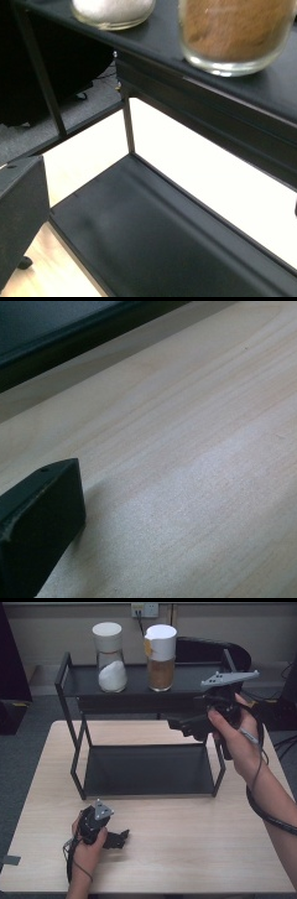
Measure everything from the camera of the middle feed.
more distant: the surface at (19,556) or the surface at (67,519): The surface at (67,519)
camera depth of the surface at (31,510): 0.070 m
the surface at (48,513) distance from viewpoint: 0.075 m
